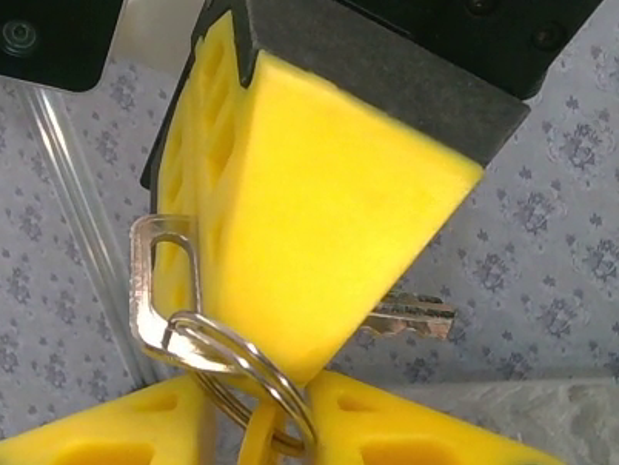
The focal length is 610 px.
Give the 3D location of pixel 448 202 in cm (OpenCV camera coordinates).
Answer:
(1.8, -0.4, 8.1)

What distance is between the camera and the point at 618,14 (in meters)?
0.592

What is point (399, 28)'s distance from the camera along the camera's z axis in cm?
12.5

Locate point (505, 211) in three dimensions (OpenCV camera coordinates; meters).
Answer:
(0.217, -0.025, 0.699)

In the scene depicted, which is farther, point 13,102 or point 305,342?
point 13,102

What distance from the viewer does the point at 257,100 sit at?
77mm

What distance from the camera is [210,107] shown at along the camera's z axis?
97 millimetres

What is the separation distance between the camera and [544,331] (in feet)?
2.431

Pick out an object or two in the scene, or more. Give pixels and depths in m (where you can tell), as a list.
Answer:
- silver ring (244,367)
- silver key (150,279): 0.078 m

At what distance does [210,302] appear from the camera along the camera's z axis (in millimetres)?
76

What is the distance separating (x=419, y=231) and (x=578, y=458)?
0.580m

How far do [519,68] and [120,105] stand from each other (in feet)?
2.458

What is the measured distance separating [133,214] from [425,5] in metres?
0.791

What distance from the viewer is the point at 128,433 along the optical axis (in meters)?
0.072

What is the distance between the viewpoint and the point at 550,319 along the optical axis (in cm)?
73.3

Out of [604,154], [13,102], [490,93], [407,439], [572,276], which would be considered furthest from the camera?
[13,102]

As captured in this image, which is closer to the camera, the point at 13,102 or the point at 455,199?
the point at 455,199

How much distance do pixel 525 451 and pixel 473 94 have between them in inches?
2.23
